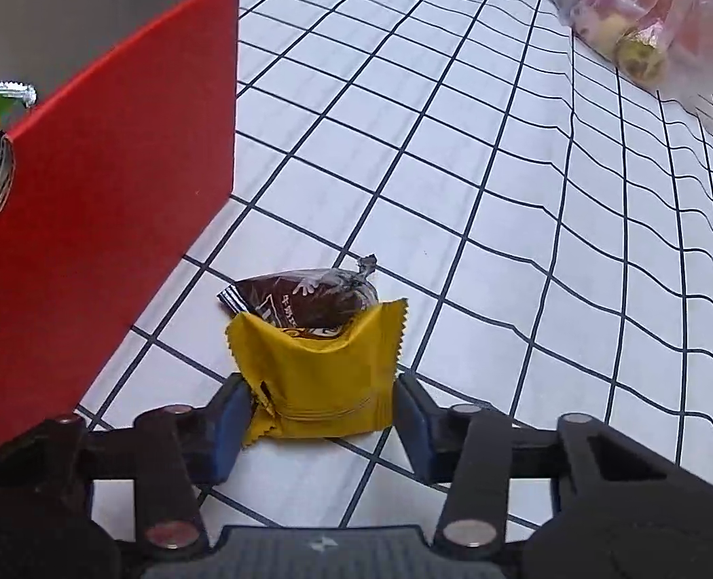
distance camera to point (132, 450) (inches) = 3.5
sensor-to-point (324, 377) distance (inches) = 5.7
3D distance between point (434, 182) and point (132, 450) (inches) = 8.1
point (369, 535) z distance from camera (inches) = 2.4
